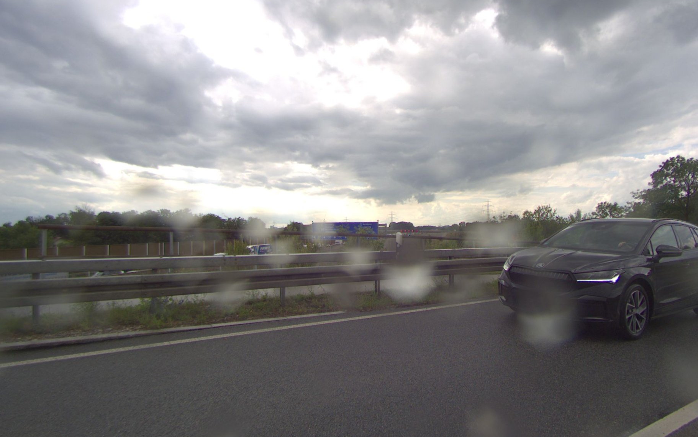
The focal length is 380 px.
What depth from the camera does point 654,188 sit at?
55.2 metres

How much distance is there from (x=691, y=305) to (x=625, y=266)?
2.67 meters

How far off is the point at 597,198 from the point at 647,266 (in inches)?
2528

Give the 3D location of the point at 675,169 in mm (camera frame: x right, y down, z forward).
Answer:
(45384, -6476, 51350)

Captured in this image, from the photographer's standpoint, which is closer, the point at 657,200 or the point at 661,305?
the point at 661,305

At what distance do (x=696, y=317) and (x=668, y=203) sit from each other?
202ft

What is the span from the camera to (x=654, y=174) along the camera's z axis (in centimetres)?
5402

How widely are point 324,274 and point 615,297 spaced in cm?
450

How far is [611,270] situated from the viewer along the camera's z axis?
5553 millimetres

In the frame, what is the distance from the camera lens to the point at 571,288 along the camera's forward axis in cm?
601

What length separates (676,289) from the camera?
18.5 ft

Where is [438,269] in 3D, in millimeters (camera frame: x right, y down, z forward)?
(1879, 1031, 7909)

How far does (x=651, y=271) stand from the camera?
544 centimetres

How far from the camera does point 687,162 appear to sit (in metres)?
50.7

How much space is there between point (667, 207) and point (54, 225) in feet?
225

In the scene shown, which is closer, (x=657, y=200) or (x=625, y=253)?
(x=625, y=253)

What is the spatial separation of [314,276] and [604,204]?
65842 millimetres

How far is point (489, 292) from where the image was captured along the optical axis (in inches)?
312

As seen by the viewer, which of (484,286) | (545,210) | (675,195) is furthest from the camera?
(545,210)

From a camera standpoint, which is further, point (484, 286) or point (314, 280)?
point (484, 286)

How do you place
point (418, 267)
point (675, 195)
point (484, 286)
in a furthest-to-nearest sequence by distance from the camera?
point (675, 195), point (484, 286), point (418, 267)

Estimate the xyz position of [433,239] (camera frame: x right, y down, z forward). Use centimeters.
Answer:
(315, 75, 1408)

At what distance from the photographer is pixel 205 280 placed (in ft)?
19.1
